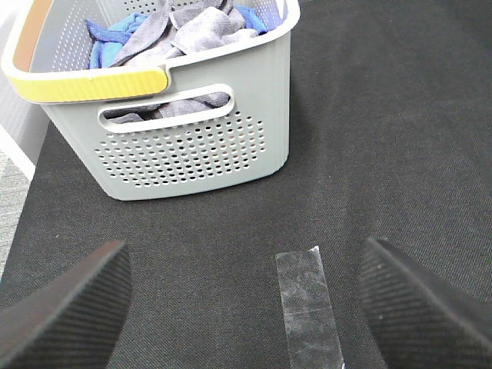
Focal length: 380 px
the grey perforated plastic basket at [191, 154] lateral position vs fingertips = Left by 2.0 inches.
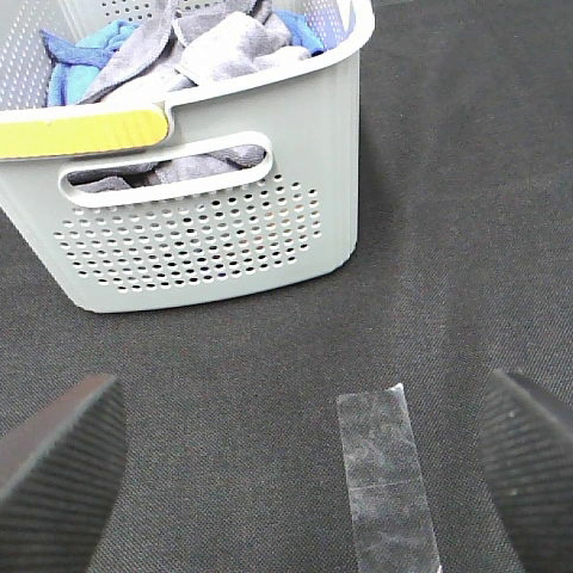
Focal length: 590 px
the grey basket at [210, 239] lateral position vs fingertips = Left by 2.3 inches.
